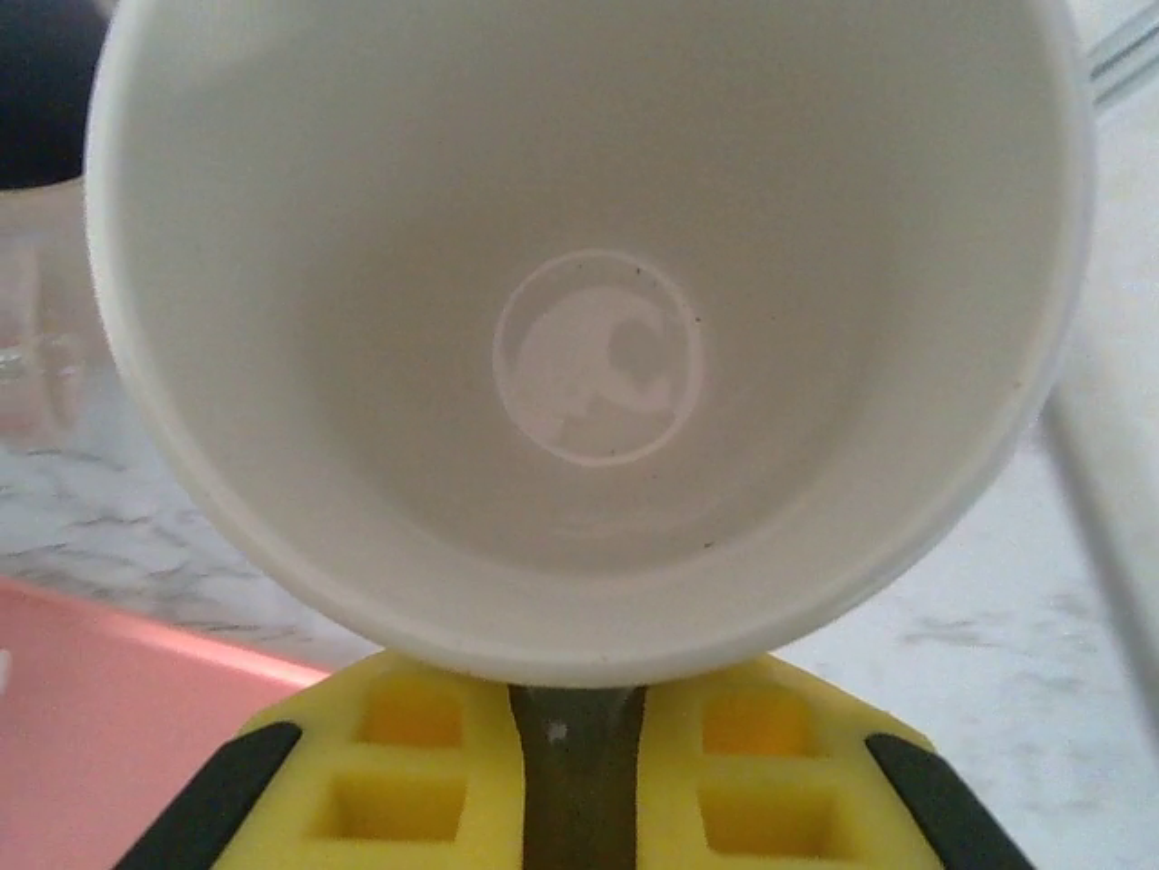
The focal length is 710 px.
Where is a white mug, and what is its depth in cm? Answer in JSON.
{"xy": [580, 182], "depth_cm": 10.9}
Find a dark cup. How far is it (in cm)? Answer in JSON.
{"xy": [37, 93], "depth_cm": 21.4}
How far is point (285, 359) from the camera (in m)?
0.075
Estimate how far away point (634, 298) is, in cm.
12.7
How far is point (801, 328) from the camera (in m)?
0.095
